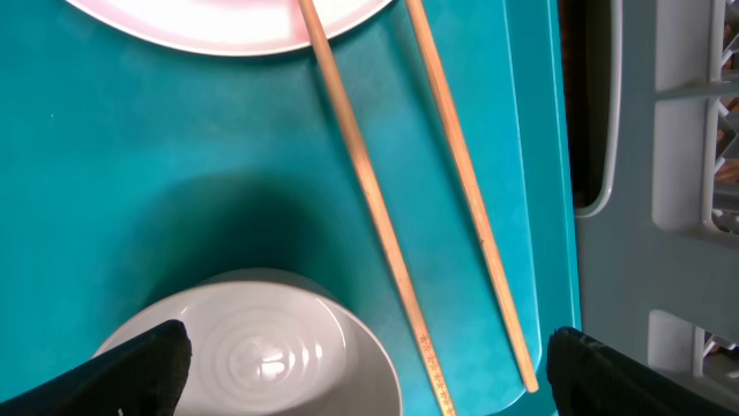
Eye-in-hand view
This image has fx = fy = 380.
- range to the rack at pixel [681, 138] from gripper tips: 136 mm
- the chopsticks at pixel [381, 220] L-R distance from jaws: 5 mm right
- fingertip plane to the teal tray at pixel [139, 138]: 83 mm
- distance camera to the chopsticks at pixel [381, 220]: 161 mm
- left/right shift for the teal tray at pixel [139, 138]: 97 mm left
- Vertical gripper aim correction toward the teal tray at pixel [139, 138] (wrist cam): up
